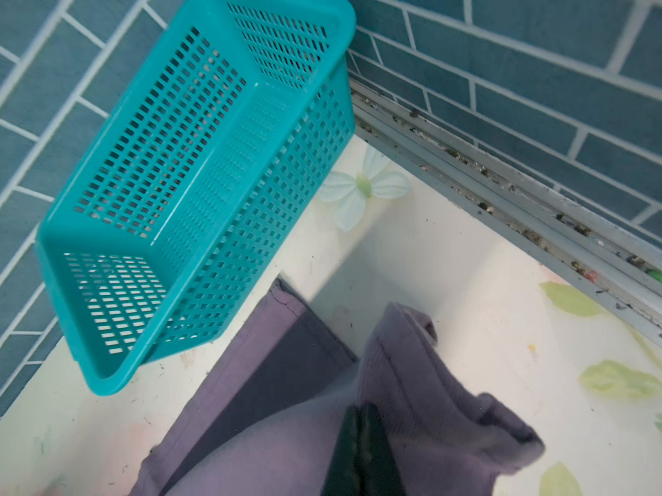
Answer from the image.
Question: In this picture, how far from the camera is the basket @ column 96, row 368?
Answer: About 241 millimeters

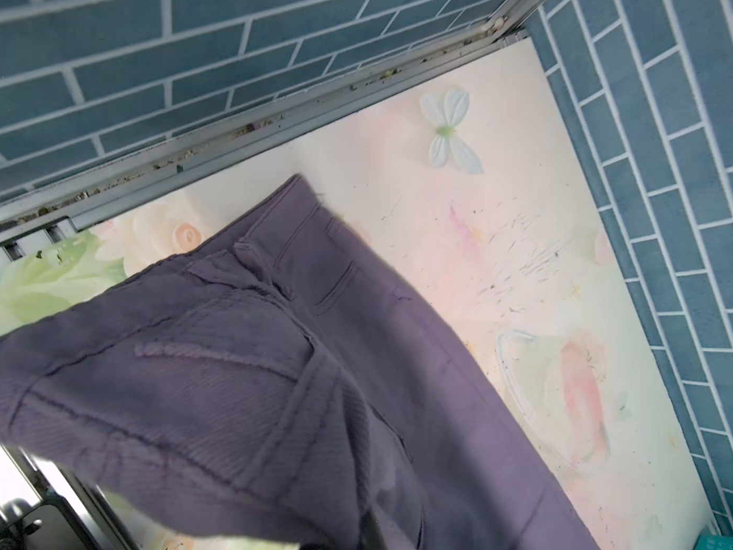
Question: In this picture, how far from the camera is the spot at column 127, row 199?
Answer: About 292 millimeters

